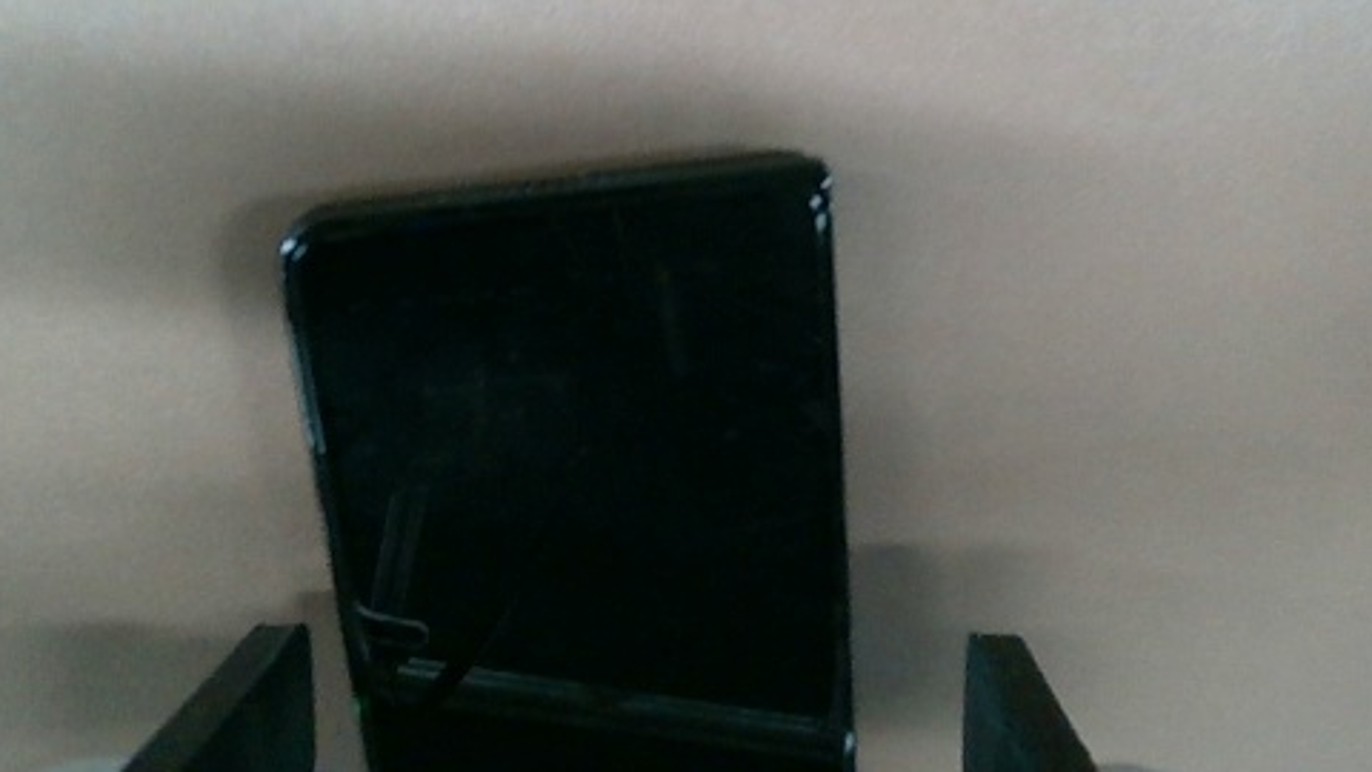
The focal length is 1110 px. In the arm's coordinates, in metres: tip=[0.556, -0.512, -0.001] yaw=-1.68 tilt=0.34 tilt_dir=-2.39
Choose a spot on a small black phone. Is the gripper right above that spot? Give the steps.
Small black phone: pixel (567, 381)
Where the gripper would land: (642, 657)
Error right in the picture: about -0.008 m
Error up in the picture: about 0.047 m
Picture right, in the arm's axes = (cos(yaw), sin(yaw)) = (cos(-1.68), sin(-1.68)) = (-0.109, -0.994)
Picture up, in the arm's axes = (-sin(yaw), cos(yaw)) = (0.994, -0.109)
Move = error right * picture right + error up * picture up = -0.008 * (-0.109, -0.994) + 0.047 * (0.994, -0.109) = (0.048, 0.003) m
Target = tip + move = (0.556, -0.512) + (0.048, 0.003) = (0.604, -0.509) m
Distance to move = sqrt(0.048^2 + 0.003^2) = 0.048 m
Lined up (within 0.02 m)? 0.048 >= 0.02, so no
